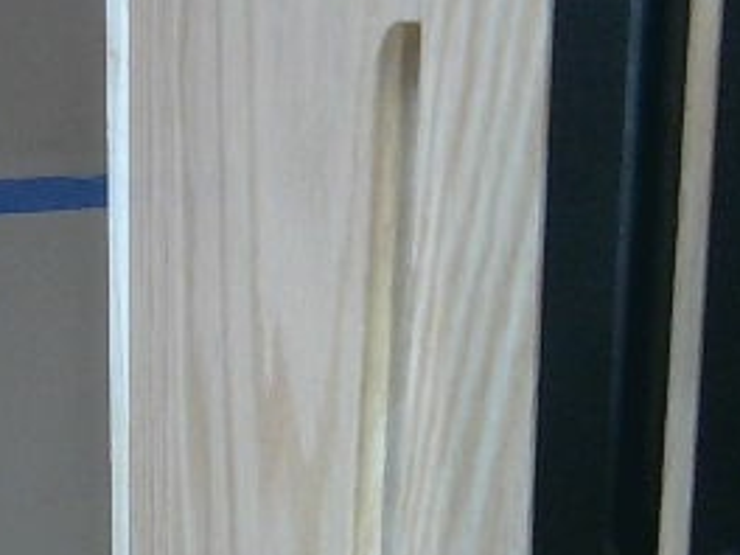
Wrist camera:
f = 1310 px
Estimate depth: the spot at pixel <88, 458>. Answer in centimetres. Return JSON.
=> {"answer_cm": 36.1}
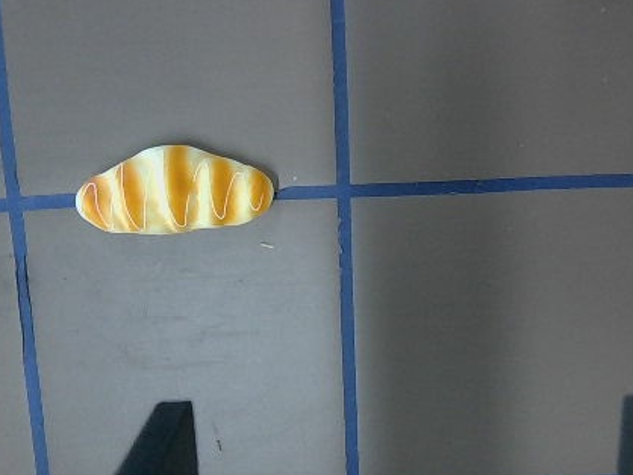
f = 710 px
Estimate depth: the spot at pixel <268, 120>. Answer in centimetres. Return JSON.
=> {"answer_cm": 49.3}
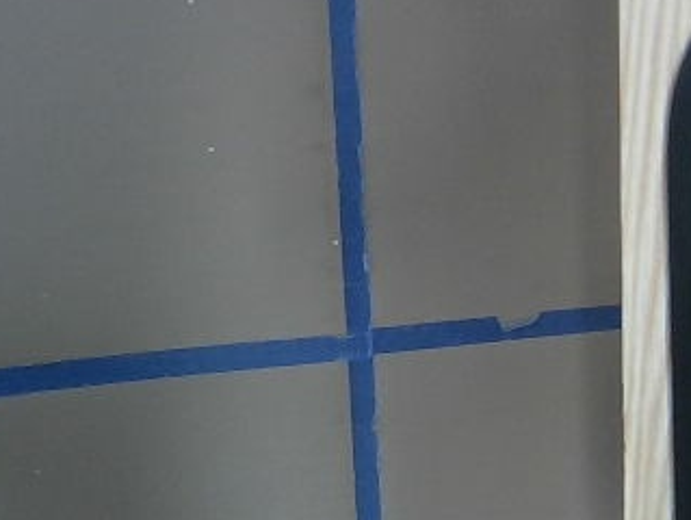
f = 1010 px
Estimate depth: the spot at pixel <9, 462>. Answer in centimetres. Return JSON.
=> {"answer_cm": 33.0}
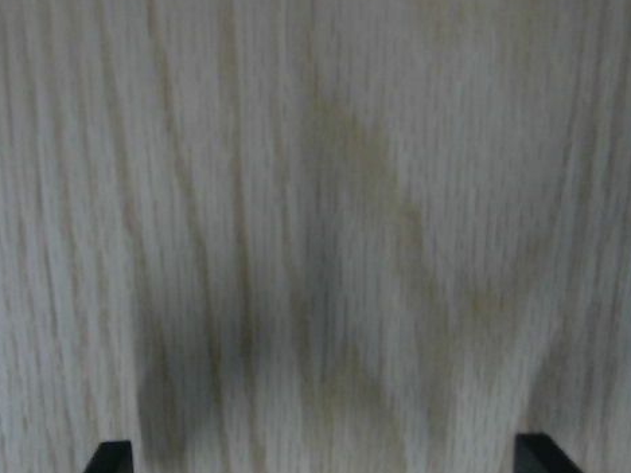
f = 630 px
Estimate depth: the spot at pixel <27, 390>. Answer in centimetres. Return JSON.
=> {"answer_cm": 16.1}
